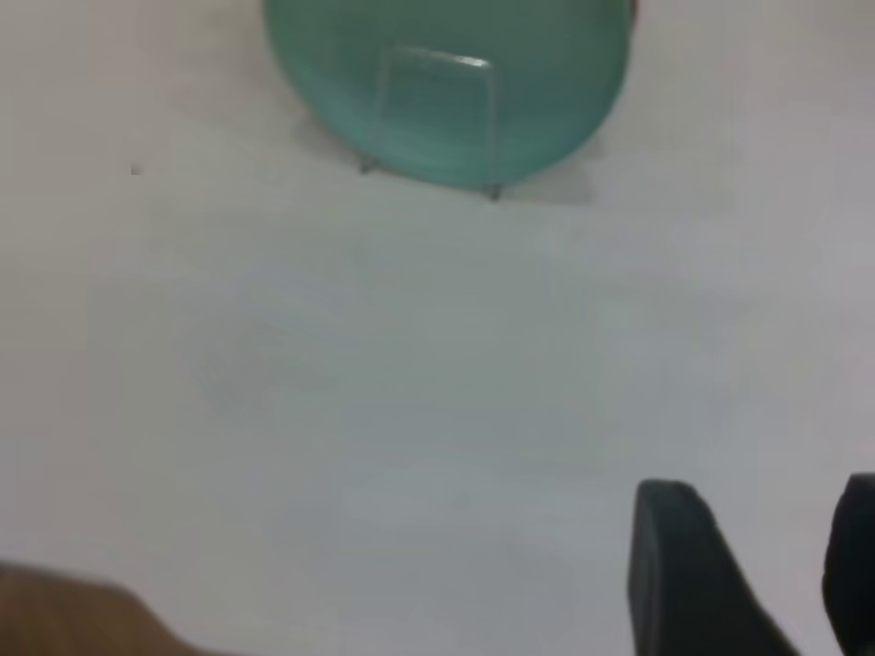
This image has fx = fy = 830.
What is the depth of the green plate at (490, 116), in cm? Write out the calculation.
Physical size ≈ 19.1 cm
Edges: (301, 93), (617, 93)
Size in the image = 617 − 301 = 316 px
Distance from the camera = focal length × physical size ÷ size in the image = 830 × 19.1 ÷ 316 = 50.2 cm
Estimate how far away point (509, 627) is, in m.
0.405
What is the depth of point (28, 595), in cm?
40.1
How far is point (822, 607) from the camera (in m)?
0.417
